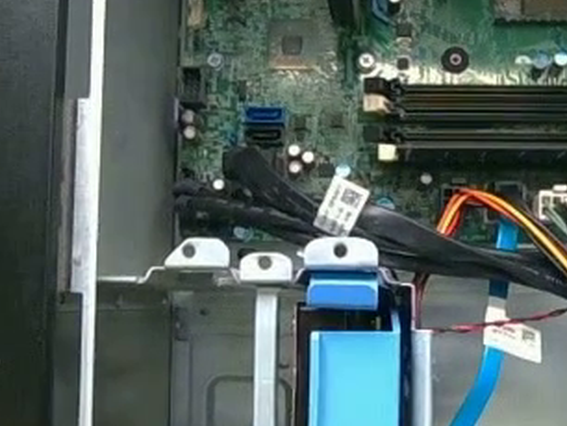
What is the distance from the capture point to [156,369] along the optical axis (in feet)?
1.001

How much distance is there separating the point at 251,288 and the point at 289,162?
0.463 ft

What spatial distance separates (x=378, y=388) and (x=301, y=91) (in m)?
0.181

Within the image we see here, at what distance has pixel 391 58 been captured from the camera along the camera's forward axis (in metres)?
0.321

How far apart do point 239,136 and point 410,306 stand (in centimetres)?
15.9

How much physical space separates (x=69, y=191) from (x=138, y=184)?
0.092 meters

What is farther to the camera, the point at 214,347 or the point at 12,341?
the point at 214,347

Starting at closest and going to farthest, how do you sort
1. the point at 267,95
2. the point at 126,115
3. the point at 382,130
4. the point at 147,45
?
1. the point at 126,115
2. the point at 147,45
3. the point at 382,130
4. the point at 267,95

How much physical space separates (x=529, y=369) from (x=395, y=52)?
0.152 metres

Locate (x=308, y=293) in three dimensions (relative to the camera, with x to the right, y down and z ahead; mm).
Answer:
(6, 19, 170)

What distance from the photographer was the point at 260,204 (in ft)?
0.890

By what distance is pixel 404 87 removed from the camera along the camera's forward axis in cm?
30.8

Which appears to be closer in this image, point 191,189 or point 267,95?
point 191,189

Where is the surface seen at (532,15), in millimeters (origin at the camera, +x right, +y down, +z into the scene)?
(108, -86, 315)

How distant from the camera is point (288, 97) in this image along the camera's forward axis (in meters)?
0.324

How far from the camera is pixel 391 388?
16.9 centimetres

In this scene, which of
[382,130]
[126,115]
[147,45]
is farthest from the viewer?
[382,130]

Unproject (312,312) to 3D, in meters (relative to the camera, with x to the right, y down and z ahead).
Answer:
(0.007, 0.024, 0.176)

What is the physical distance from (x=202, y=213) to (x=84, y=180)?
0.129 meters

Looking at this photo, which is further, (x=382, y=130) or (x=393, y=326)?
(x=382, y=130)

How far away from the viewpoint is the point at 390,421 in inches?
6.62

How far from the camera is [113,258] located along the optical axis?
18.8 centimetres

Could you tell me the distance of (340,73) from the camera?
0.323 meters
